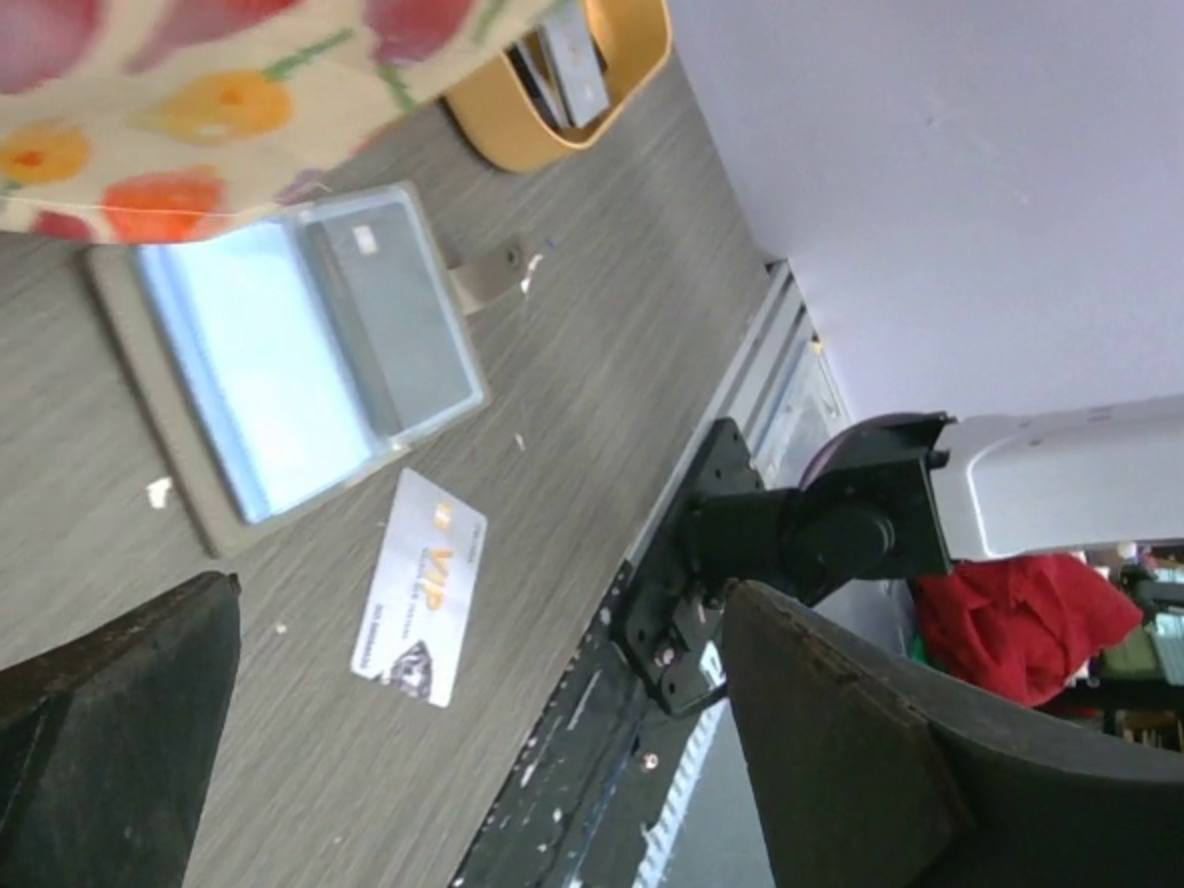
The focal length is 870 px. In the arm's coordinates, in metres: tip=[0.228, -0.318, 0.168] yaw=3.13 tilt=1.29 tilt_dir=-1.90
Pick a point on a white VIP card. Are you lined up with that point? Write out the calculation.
White VIP card: at (407, 659)
Spot straight below the gripper: (88, 644)
Offset right in the image ≈ 0.125 m
Offset up in the image ≈ 0.003 m
Image right, in the arm's axes = (cos(yaw), sin(yaw)) = (cos(3.13), sin(3.13)) = (-1.000, 0.012)
Image up, in the arm's axes = (-sin(yaw), cos(yaw)) = (-0.012, -1.000)
Move = offset right × image right + offset up × image up = 0.125 × (-1.000, 0.012) + 0.003 × (-0.012, -1.000) = (-0.125, -0.002) m
Target = tip + move = (0.228, -0.318) + (-0.125, -0.002) = (0.103, -0.320) m
Length of the move = √((-0.125)² + (-0.002)²) = 0.125 m
Lined up (within 0.02 m)? 0.125 ≥ 0.02, so no
